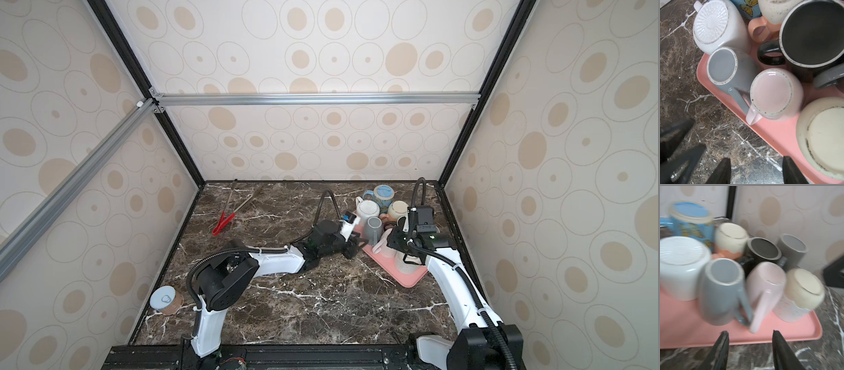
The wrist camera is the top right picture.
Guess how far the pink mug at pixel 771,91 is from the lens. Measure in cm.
14.5 cm.
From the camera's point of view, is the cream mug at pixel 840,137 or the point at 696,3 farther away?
The point at 696,3.
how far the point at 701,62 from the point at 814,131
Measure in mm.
291 mm.
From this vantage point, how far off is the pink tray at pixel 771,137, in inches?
9.4 in.
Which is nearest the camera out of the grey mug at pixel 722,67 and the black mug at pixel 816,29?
The black mug.
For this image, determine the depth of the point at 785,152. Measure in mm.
225 mm.
